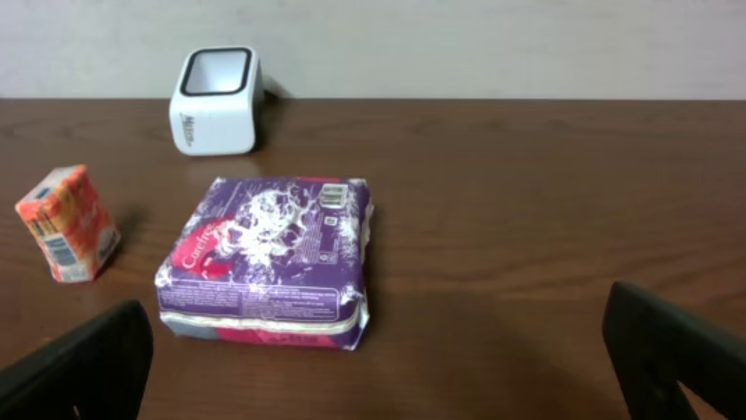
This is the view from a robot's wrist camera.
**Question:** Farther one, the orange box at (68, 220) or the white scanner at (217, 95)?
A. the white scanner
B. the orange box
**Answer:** A

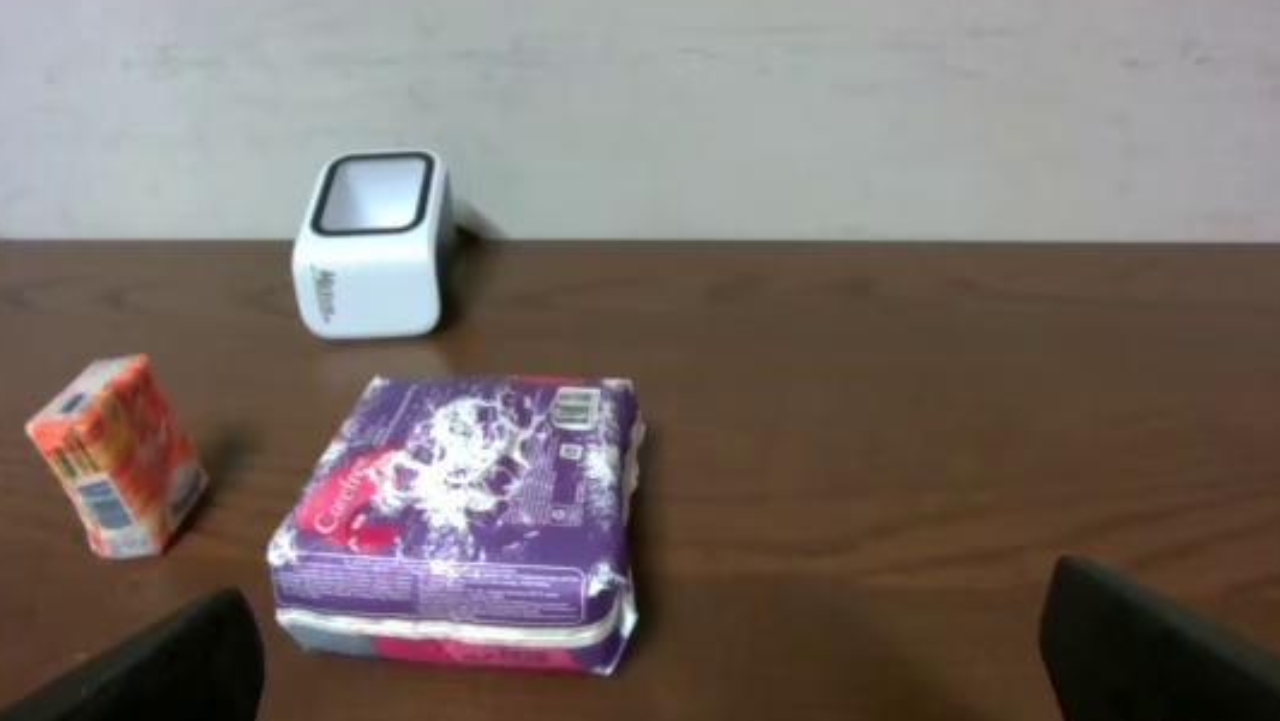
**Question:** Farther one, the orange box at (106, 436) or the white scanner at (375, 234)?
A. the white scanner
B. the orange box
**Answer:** A

